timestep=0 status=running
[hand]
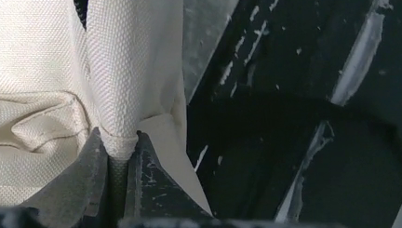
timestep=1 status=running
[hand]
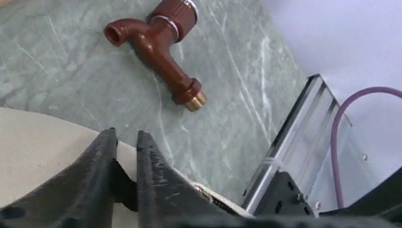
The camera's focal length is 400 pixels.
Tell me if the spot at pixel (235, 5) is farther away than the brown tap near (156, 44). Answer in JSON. {"answer": true}
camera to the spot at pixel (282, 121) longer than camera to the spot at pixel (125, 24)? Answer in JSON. {"answer": true}
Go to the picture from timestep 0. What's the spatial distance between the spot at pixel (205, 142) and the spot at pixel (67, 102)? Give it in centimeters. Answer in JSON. {"answer_cm": 10}
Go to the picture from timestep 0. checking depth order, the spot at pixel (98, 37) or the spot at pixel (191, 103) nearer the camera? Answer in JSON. {"answer": "spot at pixel (98, 37)"}
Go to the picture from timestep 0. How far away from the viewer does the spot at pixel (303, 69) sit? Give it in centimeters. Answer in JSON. {"answer_cm": 24}
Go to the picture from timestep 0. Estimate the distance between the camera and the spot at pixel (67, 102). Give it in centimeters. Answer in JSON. {"answer_cm": 16}
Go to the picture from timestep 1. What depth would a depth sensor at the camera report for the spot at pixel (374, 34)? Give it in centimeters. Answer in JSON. {"answer_cm": 52}
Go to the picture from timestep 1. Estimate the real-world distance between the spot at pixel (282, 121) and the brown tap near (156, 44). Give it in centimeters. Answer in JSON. {"answer_cm": 21}
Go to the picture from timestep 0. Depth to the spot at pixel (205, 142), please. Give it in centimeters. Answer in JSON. {"answer_cm": 24}
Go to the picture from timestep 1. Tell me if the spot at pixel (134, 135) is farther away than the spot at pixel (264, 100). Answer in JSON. {"answer": false}
